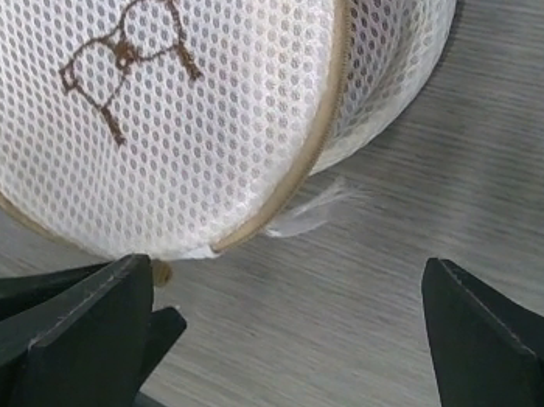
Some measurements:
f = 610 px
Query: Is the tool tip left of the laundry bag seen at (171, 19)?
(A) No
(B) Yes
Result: A
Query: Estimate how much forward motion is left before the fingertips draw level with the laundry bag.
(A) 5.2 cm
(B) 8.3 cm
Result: B
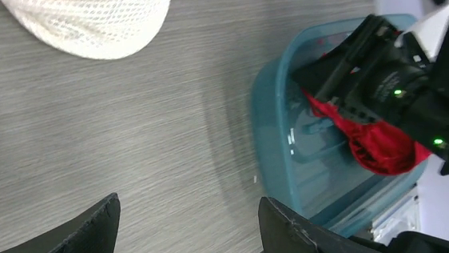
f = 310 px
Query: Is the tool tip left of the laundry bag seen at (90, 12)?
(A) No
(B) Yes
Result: A
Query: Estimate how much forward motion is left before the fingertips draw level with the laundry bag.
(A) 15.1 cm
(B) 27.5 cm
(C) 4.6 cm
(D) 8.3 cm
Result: A
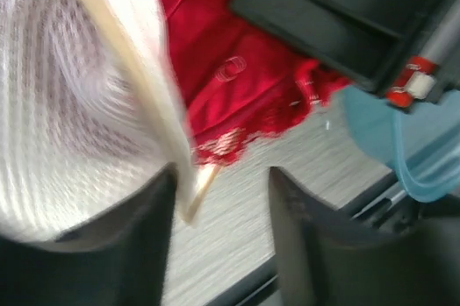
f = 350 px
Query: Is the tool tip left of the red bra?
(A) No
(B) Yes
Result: B
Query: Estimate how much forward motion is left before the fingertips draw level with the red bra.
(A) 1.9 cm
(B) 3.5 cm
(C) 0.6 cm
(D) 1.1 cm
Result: B
